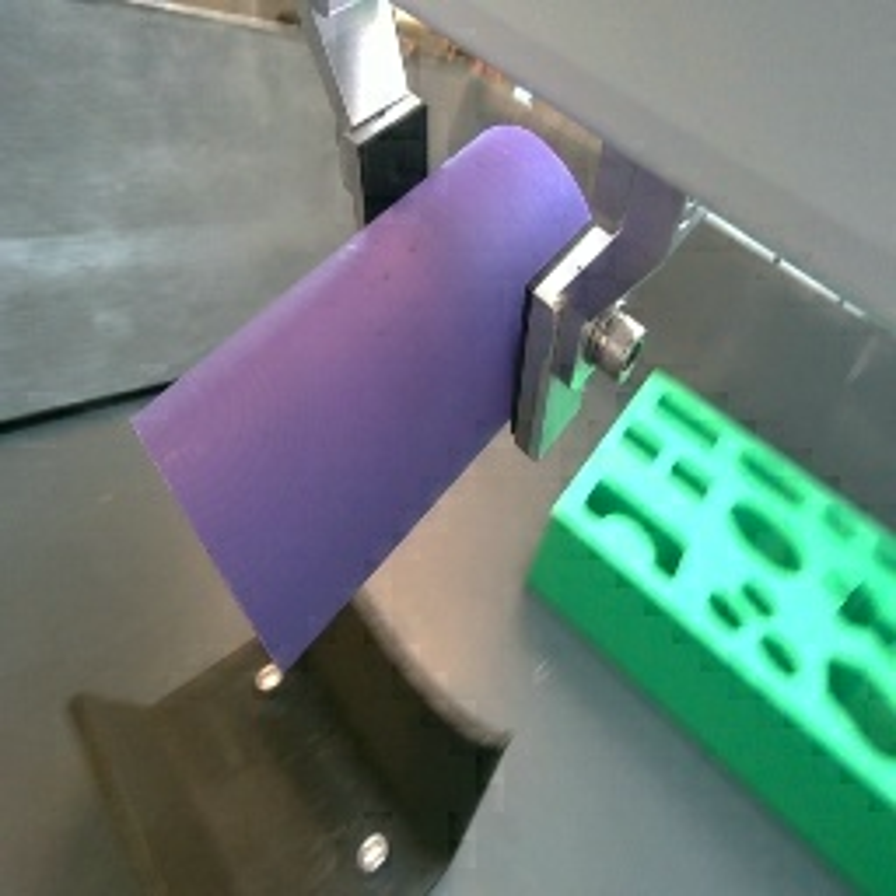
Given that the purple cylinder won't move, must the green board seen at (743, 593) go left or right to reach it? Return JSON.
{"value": "left"}

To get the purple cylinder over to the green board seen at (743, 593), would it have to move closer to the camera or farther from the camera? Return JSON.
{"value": "farther"}

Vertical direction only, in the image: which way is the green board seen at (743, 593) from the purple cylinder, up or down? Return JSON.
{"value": "down"}

